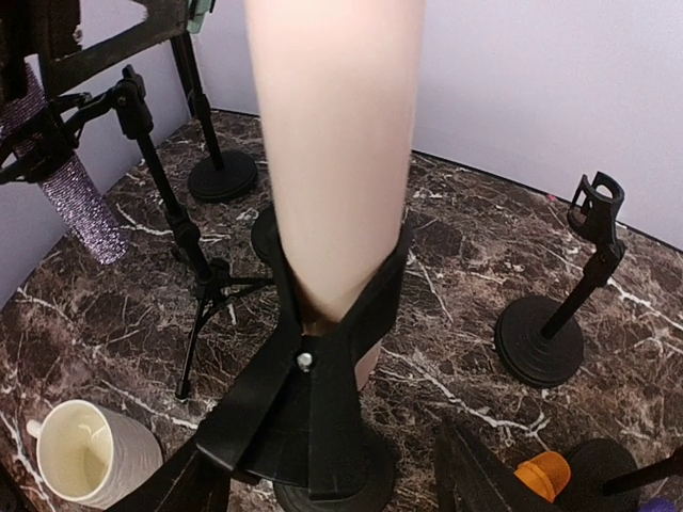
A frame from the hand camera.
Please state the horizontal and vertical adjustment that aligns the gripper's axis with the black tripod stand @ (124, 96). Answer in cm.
left 13.4 centimeters; up 9.7 centimeters
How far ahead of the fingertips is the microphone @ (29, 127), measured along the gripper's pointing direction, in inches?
around 4.9 inches
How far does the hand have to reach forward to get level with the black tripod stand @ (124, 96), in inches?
around 6.1 inches
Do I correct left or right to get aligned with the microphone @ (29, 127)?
left
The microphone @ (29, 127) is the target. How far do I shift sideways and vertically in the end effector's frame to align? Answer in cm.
left 19.5 centimeters; up 8.9 centimeters
